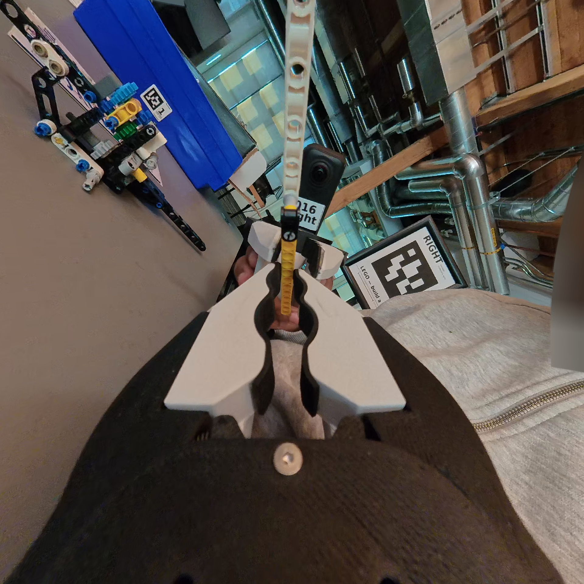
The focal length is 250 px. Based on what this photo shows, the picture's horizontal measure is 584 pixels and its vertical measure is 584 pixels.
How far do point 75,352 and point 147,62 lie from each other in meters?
0.476

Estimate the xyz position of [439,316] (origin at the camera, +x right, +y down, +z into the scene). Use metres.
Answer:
(0.182, 0.031, 0.303)

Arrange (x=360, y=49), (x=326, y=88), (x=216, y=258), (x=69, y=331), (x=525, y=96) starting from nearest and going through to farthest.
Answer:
(x=69, y=331) → (x=216, y=258) → (x=525, y=96) → (x=360, y=49) → (x=326, y=88)

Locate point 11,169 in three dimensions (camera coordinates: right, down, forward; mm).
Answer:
(-138, -61, 121)

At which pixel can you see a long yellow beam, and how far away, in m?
(287, 278), 0.139 m

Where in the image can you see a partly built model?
[104,138]

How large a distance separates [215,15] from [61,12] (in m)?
6.319

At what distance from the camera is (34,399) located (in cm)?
8.2

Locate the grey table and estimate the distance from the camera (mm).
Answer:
(78, 284), 121 mm

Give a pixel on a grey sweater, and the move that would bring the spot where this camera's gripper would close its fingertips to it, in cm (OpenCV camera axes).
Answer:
(474,379), offset (16.6, 9.4, 7.1)

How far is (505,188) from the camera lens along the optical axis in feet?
8.284

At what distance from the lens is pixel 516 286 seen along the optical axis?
111.63 inches

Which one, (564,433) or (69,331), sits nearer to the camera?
(69,331)

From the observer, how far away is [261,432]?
0.538 feet

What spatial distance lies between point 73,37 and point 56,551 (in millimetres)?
494

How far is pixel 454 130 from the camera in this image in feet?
7.593

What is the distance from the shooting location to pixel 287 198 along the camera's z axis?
107mm

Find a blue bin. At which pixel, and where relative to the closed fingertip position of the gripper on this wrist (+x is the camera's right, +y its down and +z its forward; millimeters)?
[170, 95], offset (-193, -299, 237)

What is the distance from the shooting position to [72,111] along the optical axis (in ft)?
0.671

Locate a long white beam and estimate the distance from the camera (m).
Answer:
(295, 104), 0.082 m

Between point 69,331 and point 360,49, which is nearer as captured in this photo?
point 69,331

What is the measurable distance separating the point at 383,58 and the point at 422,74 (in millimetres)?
1497

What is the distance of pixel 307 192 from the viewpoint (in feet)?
0.839
